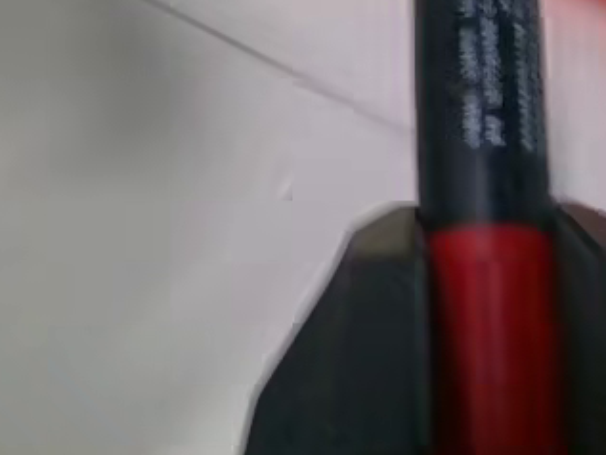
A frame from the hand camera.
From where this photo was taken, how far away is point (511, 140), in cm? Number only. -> 8.5
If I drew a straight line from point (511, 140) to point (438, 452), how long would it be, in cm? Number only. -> 3.5
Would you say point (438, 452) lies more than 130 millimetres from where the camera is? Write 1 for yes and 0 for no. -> 0
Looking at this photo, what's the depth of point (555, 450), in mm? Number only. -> 76
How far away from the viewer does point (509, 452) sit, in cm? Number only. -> 7.5
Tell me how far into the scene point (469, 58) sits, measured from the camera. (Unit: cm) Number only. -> 8.8
